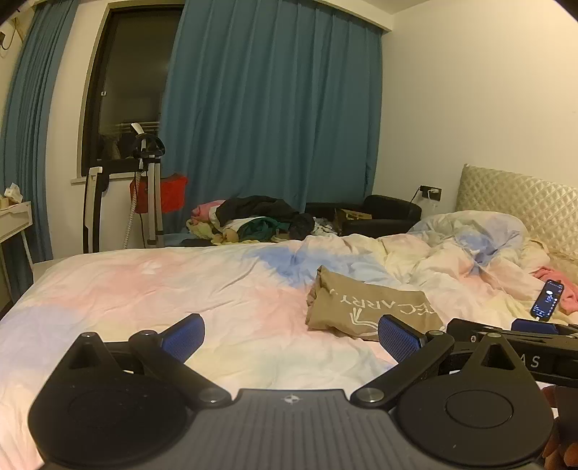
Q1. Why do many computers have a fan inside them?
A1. The fan moves air through the computer to carry heat away from its parts.

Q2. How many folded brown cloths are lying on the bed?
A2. Just one.

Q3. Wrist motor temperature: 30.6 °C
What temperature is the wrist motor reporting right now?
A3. 30.6 °C

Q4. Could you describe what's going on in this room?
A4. This looks like a bedroom with a large bed covered in a pale, pastel-patterned sheet, with a folded brown cloth lying on it. Long blue curtains hang by the window behind it, and a heap of clothes sits beyond the far edge of the bed. Black gripper parts show along the bottom of the view.

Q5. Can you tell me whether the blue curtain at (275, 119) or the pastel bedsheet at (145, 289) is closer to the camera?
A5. pastel bedsheet

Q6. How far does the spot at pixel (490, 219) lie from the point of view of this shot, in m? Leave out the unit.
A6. 1.1

